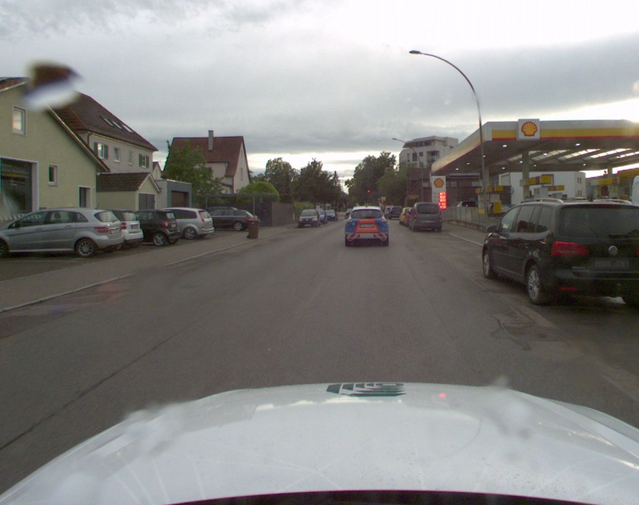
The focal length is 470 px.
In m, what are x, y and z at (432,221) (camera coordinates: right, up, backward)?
(6.81, 1.82, -27.44)

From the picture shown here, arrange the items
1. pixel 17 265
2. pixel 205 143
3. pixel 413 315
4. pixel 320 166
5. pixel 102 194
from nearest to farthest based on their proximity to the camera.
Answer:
pixel 413 315 < pixel 17 265 < pixel 102 194 < pixel 205 143 < pixel 320 166

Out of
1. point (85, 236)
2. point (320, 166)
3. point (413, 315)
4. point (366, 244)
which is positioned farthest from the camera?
point (320, 166)

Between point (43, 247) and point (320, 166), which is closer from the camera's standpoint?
point (43, 247)

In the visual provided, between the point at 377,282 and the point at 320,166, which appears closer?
the point at 377,282

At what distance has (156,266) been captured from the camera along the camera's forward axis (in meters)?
14.5

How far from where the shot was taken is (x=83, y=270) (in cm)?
1329

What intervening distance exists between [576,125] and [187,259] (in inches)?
869

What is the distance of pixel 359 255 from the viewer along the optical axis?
15.0 metres

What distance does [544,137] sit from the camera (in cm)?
2476

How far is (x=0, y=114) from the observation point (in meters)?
17.8

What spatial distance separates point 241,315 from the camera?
718 centimetres

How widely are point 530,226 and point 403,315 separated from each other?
2716mm

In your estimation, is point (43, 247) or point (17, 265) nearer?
point (17, 265)

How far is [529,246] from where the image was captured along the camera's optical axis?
727 cm

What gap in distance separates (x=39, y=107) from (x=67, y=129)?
1.55 meters

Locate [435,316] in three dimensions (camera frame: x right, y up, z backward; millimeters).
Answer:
(1642, -864, -6566)

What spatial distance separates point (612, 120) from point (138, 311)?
2709 centimetres

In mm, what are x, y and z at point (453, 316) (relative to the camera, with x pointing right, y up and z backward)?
(1926, -882, -6646)

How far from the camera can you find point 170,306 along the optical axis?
828 cm

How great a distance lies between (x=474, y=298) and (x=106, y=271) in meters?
9.97

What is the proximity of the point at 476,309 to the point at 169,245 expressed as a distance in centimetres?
1712

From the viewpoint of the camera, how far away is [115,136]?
40.1 metres
